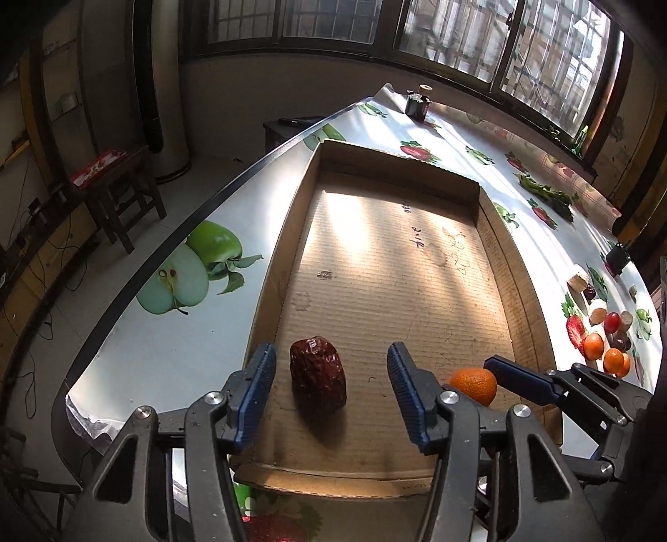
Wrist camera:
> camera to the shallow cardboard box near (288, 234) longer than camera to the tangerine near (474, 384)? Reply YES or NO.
YES
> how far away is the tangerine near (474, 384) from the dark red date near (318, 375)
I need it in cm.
It comes to 8.9 centimetres.
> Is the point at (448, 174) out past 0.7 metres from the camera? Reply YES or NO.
NO
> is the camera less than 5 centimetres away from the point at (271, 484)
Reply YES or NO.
NO
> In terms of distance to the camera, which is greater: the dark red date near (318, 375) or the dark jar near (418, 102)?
The dark jar.
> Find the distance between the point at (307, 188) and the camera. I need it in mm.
Somewhere near 224 millimetres.
